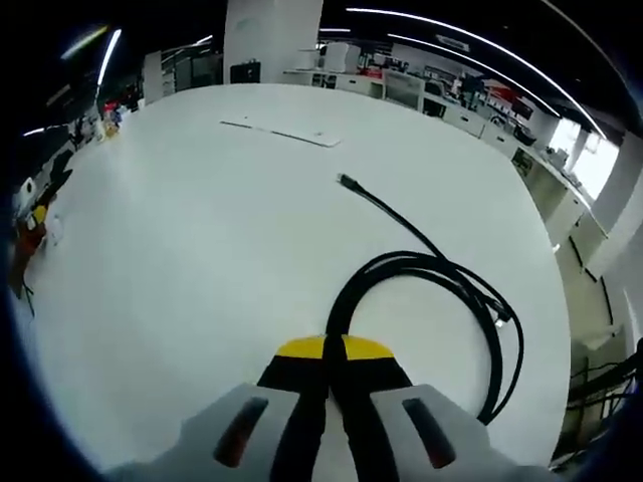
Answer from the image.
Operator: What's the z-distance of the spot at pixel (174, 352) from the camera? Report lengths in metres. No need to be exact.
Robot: 0.10 metres
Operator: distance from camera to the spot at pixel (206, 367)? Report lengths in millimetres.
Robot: 104 millimetres
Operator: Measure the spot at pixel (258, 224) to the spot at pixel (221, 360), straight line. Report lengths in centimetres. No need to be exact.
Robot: 13 centimetres
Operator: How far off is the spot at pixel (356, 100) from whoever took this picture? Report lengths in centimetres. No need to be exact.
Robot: 66 centimetres
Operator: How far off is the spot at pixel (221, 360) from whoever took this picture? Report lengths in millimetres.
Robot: 109 millimetres
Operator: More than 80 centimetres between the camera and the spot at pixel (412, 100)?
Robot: yep
